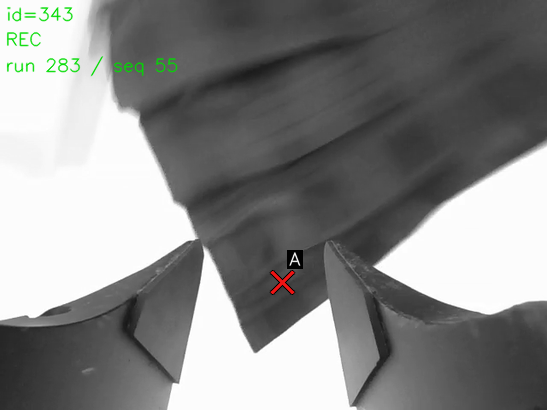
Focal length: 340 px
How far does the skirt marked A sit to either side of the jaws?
0.5in right.
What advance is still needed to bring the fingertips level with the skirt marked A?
That'd be 2.6in.
